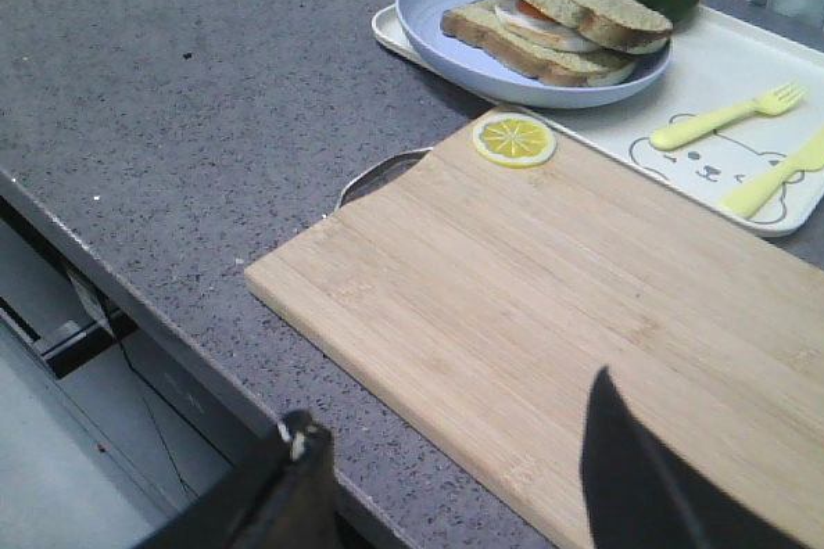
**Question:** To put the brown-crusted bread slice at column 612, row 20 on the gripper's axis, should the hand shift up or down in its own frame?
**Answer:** up

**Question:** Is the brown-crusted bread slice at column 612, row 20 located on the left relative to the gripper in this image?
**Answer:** nope

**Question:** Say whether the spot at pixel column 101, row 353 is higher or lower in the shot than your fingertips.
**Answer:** higher

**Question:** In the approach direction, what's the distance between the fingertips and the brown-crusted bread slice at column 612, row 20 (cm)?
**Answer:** 43 centimeters

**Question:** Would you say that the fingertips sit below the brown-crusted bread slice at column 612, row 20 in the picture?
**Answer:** yep

